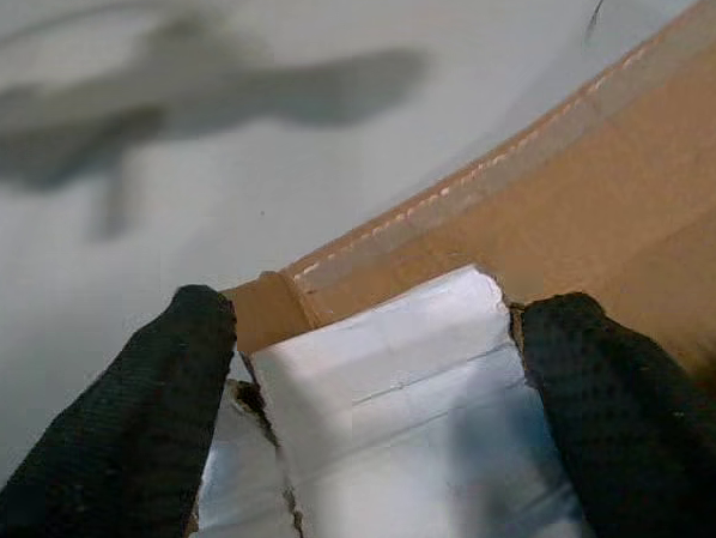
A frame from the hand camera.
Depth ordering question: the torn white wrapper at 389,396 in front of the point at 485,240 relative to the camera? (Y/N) Y
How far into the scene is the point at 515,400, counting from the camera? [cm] 9.4 centimeters
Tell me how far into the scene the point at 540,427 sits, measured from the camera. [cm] 9.2 centimeters
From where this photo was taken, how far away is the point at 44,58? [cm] 20.9 centimeters
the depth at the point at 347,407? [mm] 95 millimeters
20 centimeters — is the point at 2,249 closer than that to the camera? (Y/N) Y
